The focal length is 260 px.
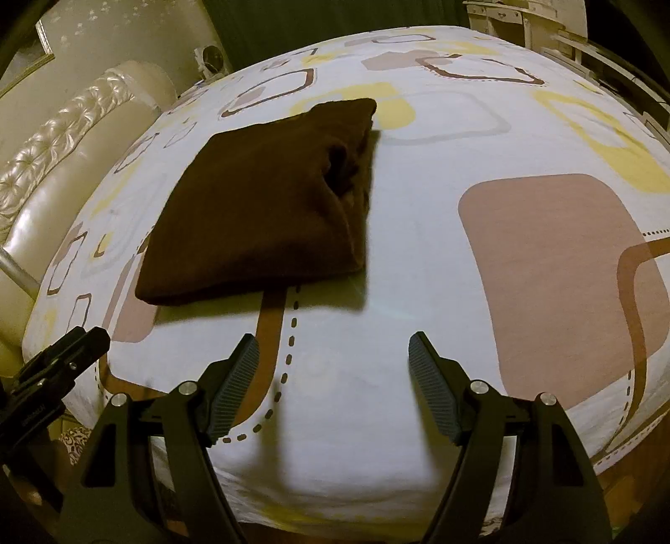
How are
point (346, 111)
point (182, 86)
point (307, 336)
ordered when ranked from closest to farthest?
point (307, 336) < point (346, 111) < point (182, 86)

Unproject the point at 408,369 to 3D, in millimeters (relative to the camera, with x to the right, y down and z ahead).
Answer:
(34, 47, 113)

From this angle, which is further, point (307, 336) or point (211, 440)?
point (307, 336)

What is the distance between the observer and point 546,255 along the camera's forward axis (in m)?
0.118

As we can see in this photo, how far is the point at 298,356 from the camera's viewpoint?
0.435 feet

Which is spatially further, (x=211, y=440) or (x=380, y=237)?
(x=380, y=237)

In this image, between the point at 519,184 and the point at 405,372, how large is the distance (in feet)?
0.525

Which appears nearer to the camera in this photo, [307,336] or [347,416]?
[347,416]

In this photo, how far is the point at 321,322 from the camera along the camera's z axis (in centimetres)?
14.1

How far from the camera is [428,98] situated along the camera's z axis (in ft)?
0.858

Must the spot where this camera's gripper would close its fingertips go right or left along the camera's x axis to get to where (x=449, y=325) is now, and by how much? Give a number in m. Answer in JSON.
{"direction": "right", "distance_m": 0.056}

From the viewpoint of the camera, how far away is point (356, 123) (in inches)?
8.41

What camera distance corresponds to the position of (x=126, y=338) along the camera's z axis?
7.18 inches

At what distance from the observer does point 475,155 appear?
18.3 cm

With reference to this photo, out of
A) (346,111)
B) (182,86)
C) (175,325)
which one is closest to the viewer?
(175,325)

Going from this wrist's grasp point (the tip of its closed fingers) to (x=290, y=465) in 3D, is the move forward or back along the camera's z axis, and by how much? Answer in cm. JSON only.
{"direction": "back", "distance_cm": 3.0}

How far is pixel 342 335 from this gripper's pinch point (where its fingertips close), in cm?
0.5

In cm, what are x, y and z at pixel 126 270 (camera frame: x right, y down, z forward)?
(-27.3, -0.1, 25.4)

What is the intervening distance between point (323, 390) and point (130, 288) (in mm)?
258

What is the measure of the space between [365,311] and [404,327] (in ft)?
0.076

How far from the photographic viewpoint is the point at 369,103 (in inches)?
9.31

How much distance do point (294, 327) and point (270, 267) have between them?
0.037 meters

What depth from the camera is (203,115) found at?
2.010ft

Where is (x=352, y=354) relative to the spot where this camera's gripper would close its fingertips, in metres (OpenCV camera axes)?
(0.007, 0.005, -0.004)

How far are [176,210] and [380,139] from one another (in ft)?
0.674

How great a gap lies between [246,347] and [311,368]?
0.044 m

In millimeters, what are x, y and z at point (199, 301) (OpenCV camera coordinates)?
(-104, 23, 177)
